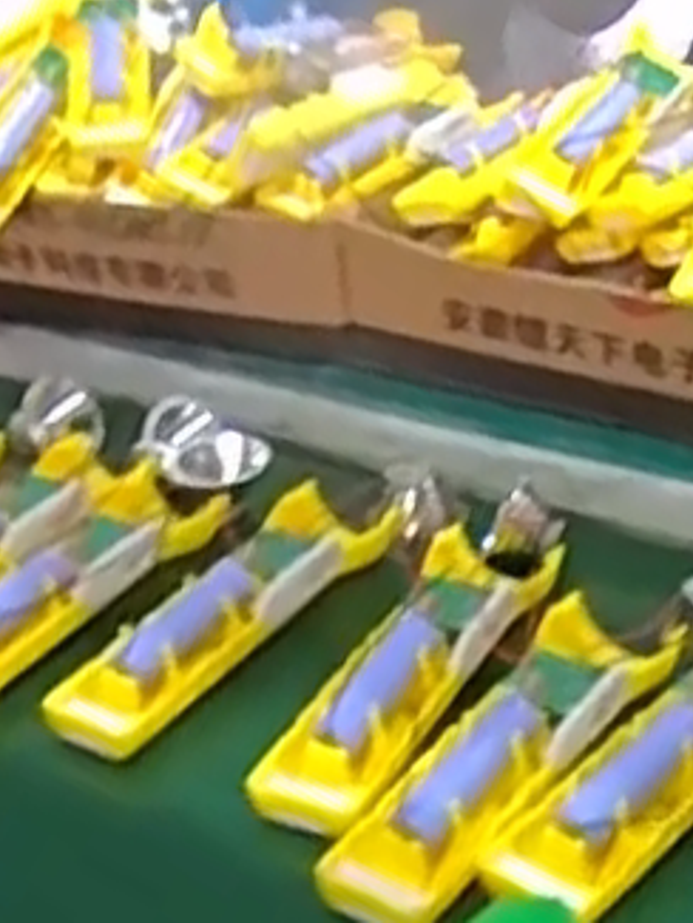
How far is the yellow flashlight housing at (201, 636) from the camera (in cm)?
67.9
